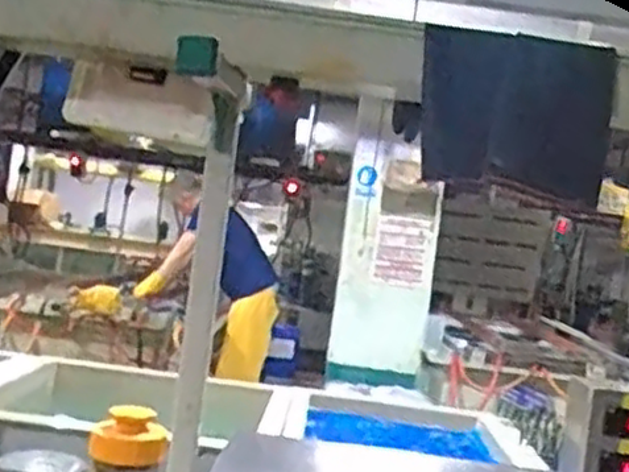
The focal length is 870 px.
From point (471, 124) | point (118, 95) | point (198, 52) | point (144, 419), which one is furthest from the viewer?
point (144, 419)

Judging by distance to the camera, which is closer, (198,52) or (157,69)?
(198,52)

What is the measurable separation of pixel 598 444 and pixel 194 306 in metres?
0.686

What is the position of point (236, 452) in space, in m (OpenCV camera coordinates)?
(-0.127, 0.355, 1.433)

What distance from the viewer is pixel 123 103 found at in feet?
4.774

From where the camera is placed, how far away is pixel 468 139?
4.280 ft

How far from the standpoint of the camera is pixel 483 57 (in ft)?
4.042

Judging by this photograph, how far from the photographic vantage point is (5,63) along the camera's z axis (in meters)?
1.436

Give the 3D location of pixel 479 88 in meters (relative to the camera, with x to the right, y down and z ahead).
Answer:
(0.240, -0.214, 1.259)

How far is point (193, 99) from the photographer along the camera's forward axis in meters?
1.482

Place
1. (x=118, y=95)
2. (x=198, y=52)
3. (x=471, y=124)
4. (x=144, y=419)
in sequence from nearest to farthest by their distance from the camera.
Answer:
1. (x=198, y=52)
2. (x=471, y=124)
3. (x=118, y=95)
4. (x=144, y=419)

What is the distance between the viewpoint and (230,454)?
143.2 centimetres

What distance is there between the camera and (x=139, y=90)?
1448mm

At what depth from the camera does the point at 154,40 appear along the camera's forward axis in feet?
4.500

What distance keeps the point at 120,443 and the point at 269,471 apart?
0.321 metres

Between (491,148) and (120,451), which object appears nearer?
(491,148)

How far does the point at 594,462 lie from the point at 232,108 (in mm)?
814

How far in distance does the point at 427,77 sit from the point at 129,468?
0.870 metres

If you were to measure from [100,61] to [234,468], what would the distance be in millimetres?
678

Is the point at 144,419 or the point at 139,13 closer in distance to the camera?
the point at 139,13

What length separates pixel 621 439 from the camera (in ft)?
4.577

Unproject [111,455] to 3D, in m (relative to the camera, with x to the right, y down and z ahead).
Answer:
(-0.358, 0.388, 1.556)

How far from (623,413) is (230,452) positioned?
64.4 centimetres
